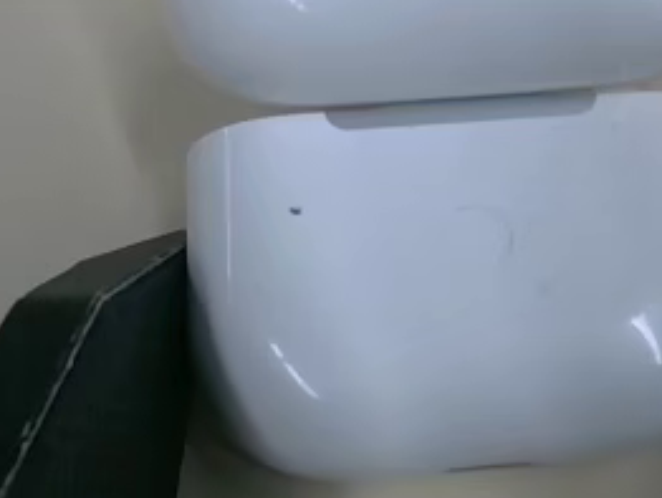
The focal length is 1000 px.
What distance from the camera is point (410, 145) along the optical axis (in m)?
0.090

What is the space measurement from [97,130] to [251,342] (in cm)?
3.3

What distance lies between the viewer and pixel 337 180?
0.292ft

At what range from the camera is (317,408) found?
8.5 centimetres

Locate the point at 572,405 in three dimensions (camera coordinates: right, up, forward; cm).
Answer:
(2.1, -1.3, 8.4)

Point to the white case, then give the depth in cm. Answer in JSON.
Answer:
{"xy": [466, 241], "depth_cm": 8.7}

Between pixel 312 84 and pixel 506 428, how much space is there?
1.35 inches

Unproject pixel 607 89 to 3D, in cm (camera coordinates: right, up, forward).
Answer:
(2.6, 1.5, 9.2)

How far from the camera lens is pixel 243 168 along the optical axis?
0.091m

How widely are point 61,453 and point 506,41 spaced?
0.049 m

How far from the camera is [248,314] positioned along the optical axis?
87mm

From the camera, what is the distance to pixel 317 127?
9.1cm

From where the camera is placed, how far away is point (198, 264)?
0.299 feet

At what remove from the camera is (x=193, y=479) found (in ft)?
0.313

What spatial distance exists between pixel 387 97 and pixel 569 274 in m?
0.023
